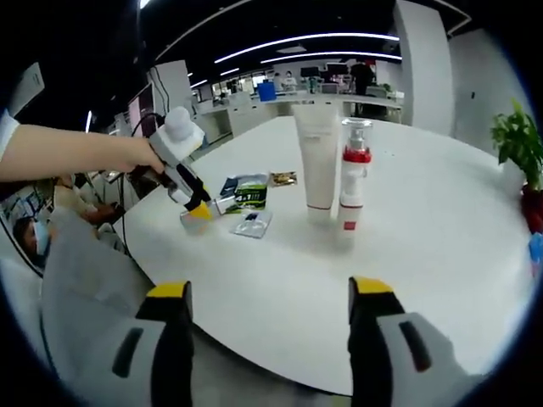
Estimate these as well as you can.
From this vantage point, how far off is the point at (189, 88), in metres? 3.519m, roughly.
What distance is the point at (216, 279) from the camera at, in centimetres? Close to 23.0cm.
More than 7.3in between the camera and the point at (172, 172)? yes
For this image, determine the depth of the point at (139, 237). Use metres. 0.331m from the camera.
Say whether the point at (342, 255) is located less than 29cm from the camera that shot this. yes
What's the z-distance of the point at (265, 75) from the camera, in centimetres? I'd say 468.5cm.
